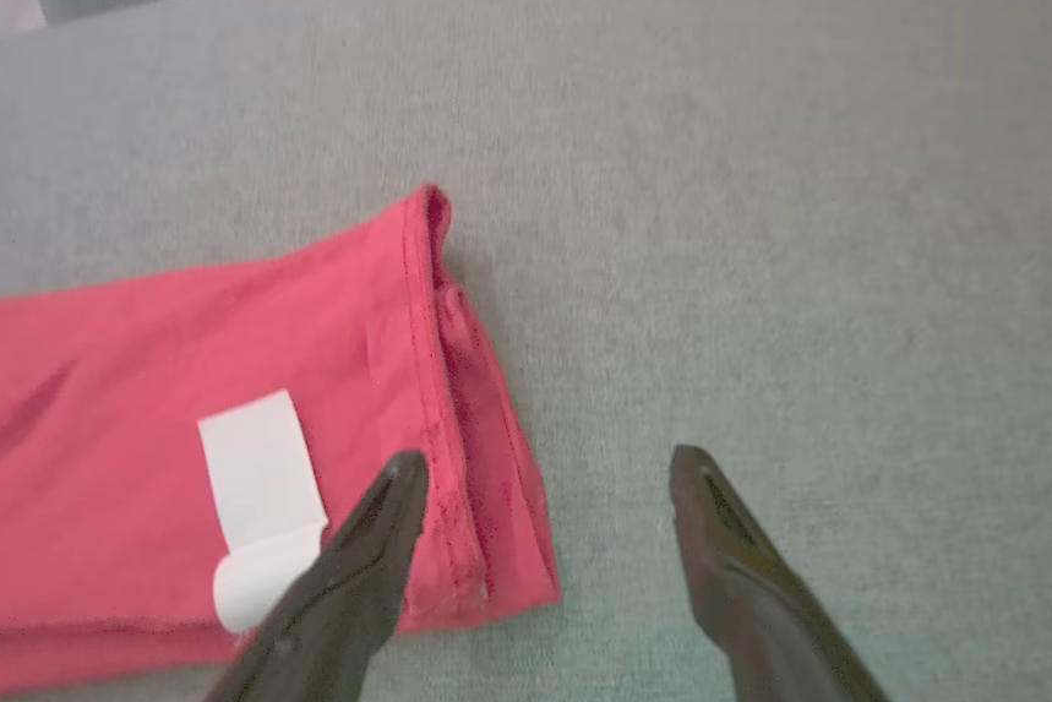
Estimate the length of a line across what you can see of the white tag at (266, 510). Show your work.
Real span ≈ 2.6 cm
Endpoints: (218, 515), (323, 506)
Apparent span = sqrt((323 - 218)^2 + (515 - 506)^2) = 105 px
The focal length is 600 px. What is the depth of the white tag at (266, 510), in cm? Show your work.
Distance from the camera = focal length * real span / apparent span = 600 * 2.6 / 105 = 14.9 cm
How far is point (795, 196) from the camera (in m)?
0.195
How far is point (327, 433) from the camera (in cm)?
15.4
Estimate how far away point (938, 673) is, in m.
0.144
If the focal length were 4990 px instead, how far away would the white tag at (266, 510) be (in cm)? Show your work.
Distance from the camera = focal length * real span / apparent span = 4990 * 2.6 / 105 = 123.6 cm
